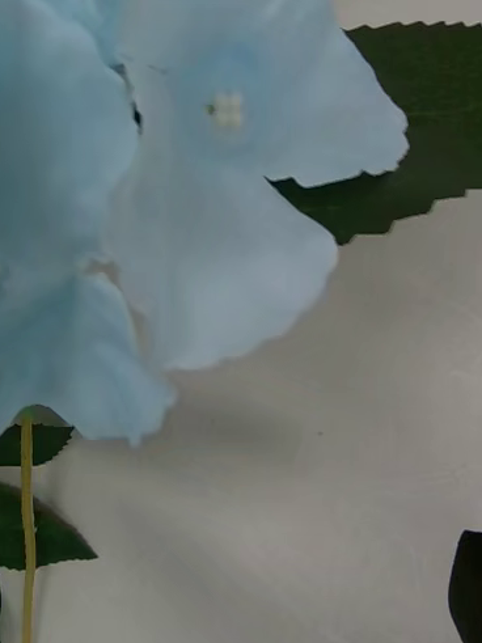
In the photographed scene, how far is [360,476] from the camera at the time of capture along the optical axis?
0.161 meters

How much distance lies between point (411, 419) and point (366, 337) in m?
0.028

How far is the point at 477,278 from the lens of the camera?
140 millimetres

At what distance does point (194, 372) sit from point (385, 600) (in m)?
0.097

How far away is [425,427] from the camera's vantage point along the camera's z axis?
0.505 feet

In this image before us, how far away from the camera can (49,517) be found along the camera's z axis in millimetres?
177

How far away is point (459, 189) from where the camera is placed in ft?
0.439

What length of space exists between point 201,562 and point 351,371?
8.5 centimetres

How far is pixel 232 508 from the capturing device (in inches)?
6.67

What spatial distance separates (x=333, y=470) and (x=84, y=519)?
8.7 cm

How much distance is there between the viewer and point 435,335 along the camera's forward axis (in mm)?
146

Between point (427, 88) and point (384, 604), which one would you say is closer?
point (427, 88)

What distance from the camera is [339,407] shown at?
0.155 metres

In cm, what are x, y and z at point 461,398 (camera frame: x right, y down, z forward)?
(6.2, 2.2, 15.0)

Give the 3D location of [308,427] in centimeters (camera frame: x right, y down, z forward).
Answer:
(2.0, 3.2, 15.8)

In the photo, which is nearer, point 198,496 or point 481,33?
point 481,33

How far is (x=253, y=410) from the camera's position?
15.9 centimetres

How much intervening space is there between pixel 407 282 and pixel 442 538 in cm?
8.1

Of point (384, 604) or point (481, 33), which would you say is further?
point (384, 604)

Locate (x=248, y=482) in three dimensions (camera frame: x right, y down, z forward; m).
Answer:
(0.002, 0.051, 0.166)

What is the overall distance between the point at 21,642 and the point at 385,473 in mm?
153
